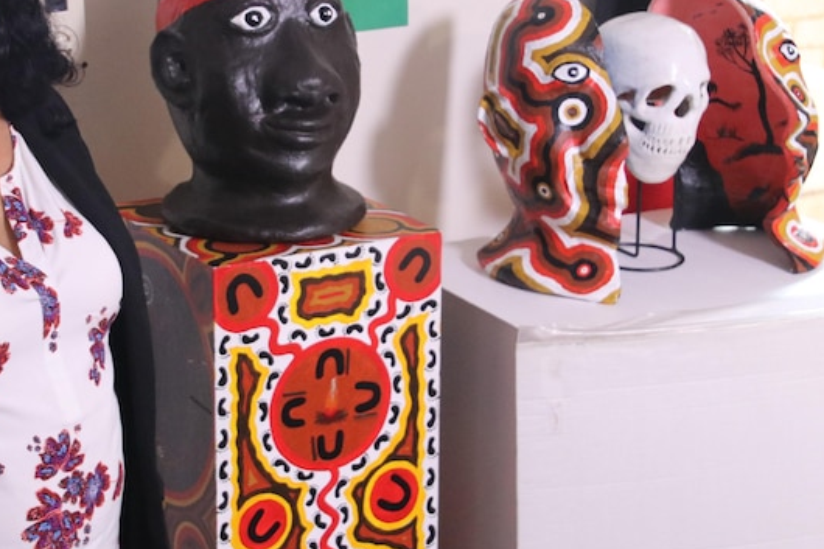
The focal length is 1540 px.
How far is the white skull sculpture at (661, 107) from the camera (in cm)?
197.6
